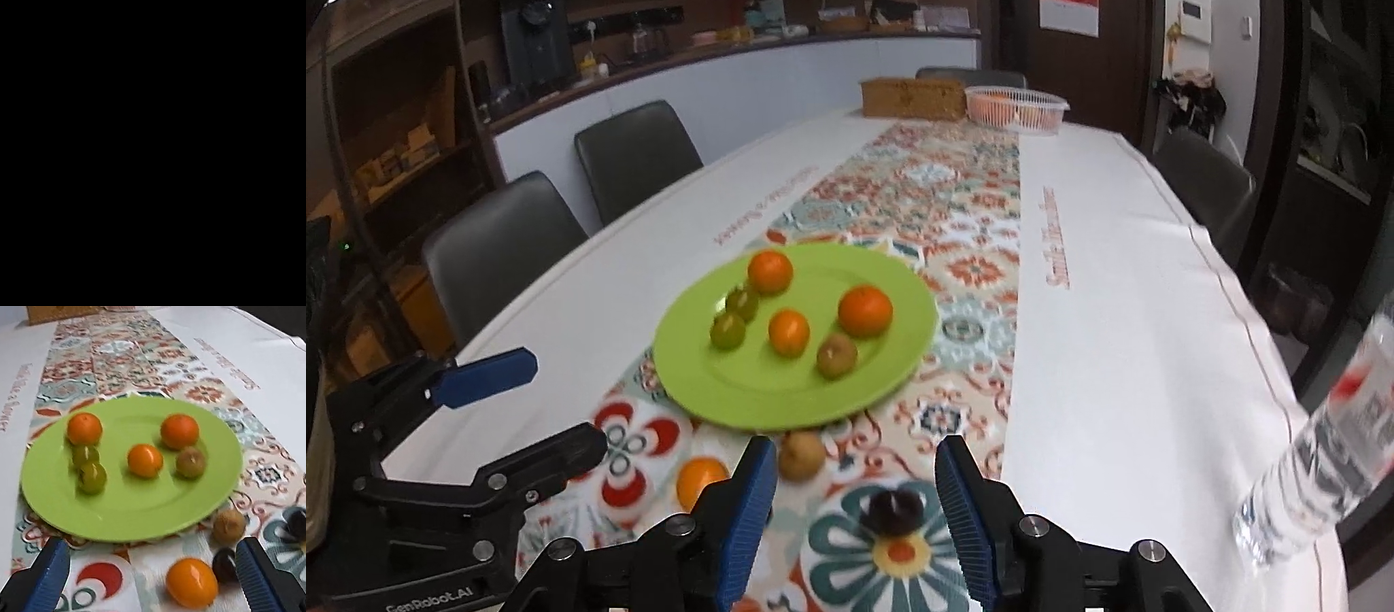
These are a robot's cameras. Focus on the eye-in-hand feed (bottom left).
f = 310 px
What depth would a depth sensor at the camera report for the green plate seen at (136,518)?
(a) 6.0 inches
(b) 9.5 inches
b
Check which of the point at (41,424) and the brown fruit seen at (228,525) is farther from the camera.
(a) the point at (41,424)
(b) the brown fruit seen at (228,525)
a
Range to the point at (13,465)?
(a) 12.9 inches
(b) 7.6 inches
a
